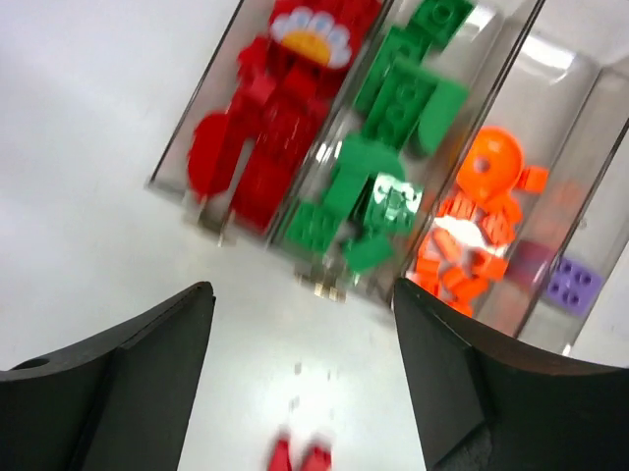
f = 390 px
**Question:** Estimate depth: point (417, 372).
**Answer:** Its depth is about 4.6 inches.

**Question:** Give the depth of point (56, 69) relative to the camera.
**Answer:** It's roughly 11.3 inches from the lens.

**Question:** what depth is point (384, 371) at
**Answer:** I'd say 11.6 inches.

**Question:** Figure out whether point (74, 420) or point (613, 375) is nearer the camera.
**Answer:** Pretty sure it's point (613, 375).

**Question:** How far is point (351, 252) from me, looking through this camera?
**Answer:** Roughly 10.1 inches from the viewpoint.

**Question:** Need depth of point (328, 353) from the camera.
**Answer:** Roughly 11.6 inches.

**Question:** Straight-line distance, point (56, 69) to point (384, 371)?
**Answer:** Around 13.2 inches.

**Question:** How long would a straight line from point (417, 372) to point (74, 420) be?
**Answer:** About 3.5 inches apart.

